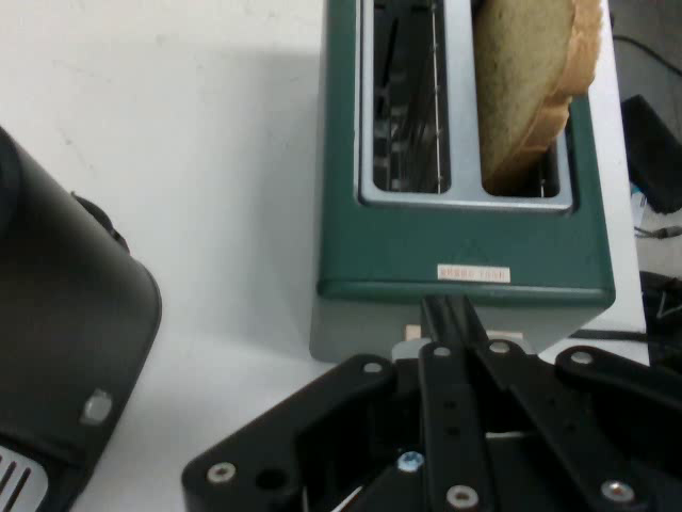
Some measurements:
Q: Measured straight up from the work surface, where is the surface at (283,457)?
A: 28.6 cm
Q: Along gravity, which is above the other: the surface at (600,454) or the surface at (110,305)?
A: the surface at (600,454)
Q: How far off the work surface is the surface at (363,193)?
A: 15.9 cm
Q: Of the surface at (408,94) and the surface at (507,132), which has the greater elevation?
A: the surface at (507,132)
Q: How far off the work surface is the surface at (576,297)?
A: 15.4 cm
